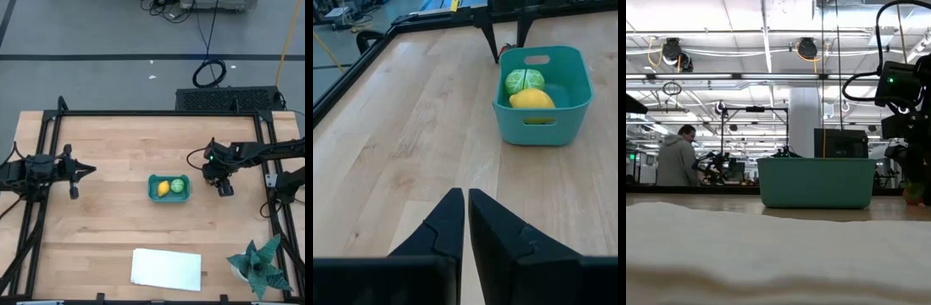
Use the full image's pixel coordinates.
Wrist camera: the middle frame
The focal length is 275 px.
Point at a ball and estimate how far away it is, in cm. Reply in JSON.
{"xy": [523, 80], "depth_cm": 36.9}
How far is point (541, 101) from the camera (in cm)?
32.7
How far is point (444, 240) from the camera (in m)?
0.065
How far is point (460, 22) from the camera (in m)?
0.679
